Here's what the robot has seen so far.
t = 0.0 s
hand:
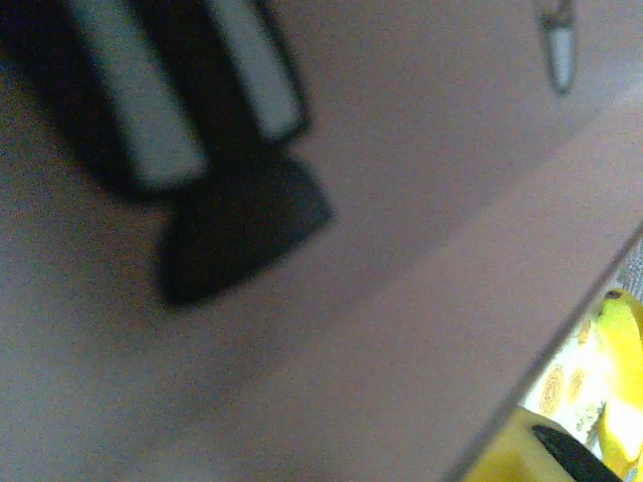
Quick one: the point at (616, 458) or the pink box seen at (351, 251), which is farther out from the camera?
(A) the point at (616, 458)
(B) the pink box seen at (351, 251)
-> A
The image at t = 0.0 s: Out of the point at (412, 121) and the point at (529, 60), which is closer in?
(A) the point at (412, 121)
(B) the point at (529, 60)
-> A
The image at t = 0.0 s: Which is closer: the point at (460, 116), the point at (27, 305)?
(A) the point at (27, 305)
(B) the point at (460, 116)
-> A
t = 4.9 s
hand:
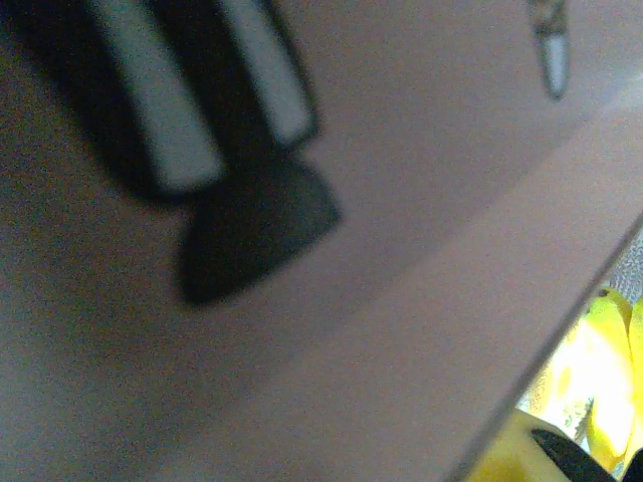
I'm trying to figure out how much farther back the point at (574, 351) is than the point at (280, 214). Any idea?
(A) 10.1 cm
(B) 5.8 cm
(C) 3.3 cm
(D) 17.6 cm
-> D
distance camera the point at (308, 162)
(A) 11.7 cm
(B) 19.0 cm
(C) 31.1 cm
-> A
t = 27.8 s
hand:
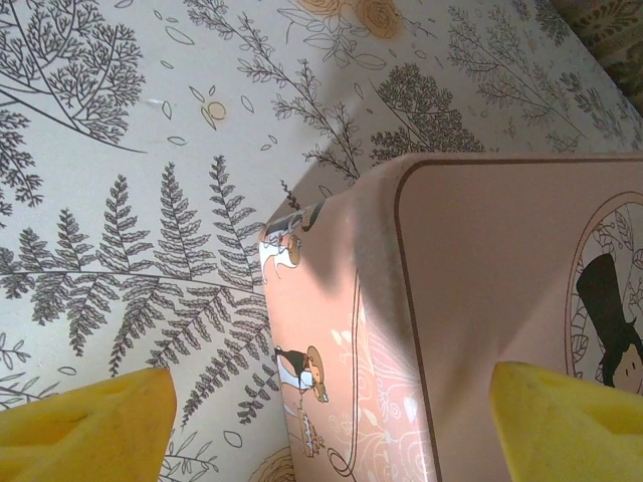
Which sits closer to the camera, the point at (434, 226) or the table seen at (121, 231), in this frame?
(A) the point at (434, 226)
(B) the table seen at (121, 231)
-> A
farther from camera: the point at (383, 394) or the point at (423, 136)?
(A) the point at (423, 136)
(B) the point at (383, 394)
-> A
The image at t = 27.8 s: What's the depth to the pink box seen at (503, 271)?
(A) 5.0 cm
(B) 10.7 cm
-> B
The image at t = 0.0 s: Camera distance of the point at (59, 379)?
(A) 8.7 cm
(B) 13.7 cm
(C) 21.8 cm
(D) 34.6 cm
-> A
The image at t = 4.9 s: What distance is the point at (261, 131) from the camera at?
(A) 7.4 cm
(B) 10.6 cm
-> B
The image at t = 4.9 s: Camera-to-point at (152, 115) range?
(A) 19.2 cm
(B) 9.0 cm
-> B
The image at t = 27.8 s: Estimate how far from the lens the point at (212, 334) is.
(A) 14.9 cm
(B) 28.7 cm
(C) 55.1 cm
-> A
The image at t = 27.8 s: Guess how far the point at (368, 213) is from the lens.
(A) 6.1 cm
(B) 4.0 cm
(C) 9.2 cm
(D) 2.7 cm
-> C
